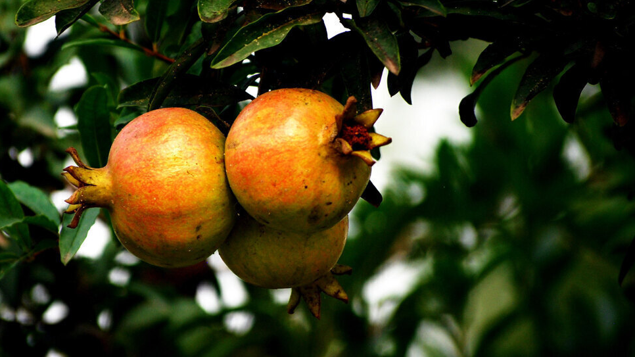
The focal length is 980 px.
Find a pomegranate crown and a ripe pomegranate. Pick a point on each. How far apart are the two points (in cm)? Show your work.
Pomegranate crown: at (85, 187), depth ≈ 56.6 cm
Ripe pomegranate: at (160, 188), depth ≈ 54.5 cm
Offset across the image ≈ 4.6 cm
Depth offset = 56.6 - 54.5 = 2.1 cm
Straight-line distance = sqrt(offset across the image^2 + depth offset^2) = sqrt(4.6^2 + 2.1^2) = 5.1 cm
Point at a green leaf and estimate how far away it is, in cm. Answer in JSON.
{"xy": [183, 93], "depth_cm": 60.8}
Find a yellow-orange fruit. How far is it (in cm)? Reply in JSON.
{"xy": [300, 158], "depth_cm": 52.6}
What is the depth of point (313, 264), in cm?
57.9
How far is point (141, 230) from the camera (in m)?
0.56
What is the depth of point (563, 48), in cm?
57.1
